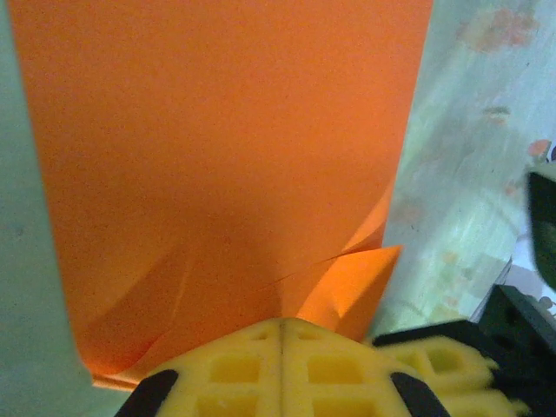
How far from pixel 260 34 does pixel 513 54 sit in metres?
0.196

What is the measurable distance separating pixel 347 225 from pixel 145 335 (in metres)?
0.066

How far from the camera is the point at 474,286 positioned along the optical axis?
0.353 metres

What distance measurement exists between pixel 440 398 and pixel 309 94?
9.7 centimetres

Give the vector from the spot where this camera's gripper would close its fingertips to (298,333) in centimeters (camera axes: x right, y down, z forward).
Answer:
(0.4, 0.0, -1.4)

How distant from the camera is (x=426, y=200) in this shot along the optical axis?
0.514 ft

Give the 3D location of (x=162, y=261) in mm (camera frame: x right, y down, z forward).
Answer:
(-21, 9, 61)

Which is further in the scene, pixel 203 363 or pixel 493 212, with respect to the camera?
pixel 493 212

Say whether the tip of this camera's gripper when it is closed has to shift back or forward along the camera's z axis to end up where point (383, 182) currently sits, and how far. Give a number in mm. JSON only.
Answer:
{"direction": "forward", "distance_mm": 20}

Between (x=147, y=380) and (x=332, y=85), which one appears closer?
(x=147, y=380)

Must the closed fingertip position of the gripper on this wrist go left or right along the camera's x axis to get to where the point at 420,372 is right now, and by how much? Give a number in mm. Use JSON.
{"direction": "right", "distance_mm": 46}

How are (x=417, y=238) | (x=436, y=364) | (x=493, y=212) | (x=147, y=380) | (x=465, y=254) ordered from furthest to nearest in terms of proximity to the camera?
(x=493, y=212), (x=465, y=254), (x=417, y=238), (x=436, y=364), (x=147, y=380)

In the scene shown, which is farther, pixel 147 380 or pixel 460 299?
pixel 460 299

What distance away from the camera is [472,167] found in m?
0.199

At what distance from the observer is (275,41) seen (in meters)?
0.064

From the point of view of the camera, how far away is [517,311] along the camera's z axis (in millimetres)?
128

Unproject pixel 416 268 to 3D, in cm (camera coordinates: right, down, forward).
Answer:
(7.2, 3.1, 17.7)

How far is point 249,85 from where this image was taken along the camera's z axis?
0.063 metres

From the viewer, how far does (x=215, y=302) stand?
0.074 m

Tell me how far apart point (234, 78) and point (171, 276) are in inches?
1.49

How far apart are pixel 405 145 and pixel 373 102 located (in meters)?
0.032

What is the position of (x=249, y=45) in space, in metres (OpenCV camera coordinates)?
(-0.005, -0.029, 0.060)

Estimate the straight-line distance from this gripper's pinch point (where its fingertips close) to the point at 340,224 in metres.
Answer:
0.031

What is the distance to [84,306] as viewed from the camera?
0.053 m

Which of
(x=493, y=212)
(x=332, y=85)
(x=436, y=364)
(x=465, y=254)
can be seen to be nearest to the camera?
(x=332, y=85)

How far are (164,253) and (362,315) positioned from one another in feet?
0.327

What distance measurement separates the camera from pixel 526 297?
135 millimetres
